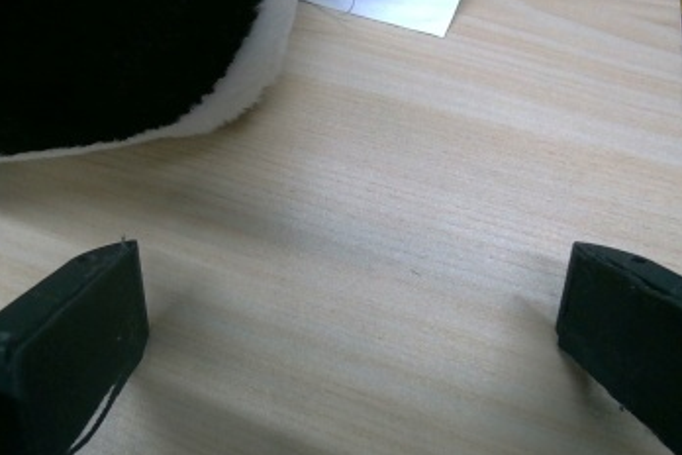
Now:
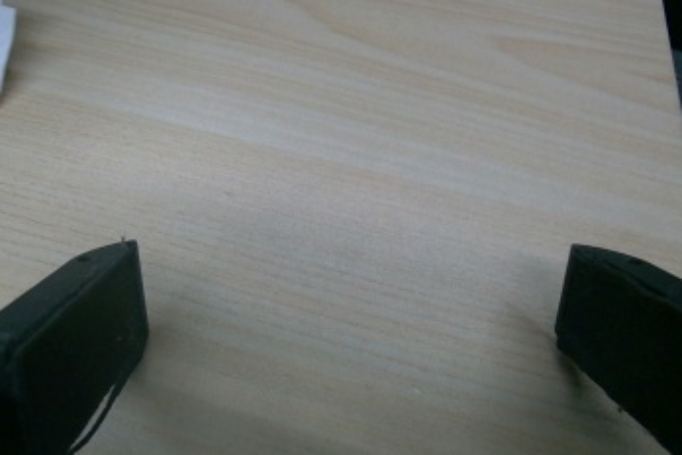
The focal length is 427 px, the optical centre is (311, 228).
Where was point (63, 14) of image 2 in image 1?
out of view
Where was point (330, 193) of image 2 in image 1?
[346, 111]
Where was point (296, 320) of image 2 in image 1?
[312, 213]
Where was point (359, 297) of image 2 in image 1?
[369, 196]
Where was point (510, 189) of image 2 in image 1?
[513, 114]
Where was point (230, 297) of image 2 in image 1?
[253, 192]
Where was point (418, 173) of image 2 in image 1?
[428, 98]
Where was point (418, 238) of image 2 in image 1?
[425, 151]
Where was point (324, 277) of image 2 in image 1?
[338, 179]
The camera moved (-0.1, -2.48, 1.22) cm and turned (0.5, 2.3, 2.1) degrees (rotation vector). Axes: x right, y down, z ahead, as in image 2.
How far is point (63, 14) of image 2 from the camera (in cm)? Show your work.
Match in image 1: out of view, so can't triangulate
Depth by eye: about 14.8 cm
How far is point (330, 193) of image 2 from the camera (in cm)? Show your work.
Match in image 1: (346, 111)
Lens distortion: small
Corrected for the turn = (346, 111) rotated by (-0.5, -2.3, -2.1) degrees = (325, 114)
Parallax in y = 114 - 193 = -79 px
Pixels from centre = 114 - 228 = -114 px
Depth = (focal length * move down - pixels from centre * move ahead) / parallax = (427 * (-2.48) - (-114) * 1.22) / (-79) = (-1058.96 - (-139.08)) / (-79) = -919.88 / (-79) = 11.6 cm
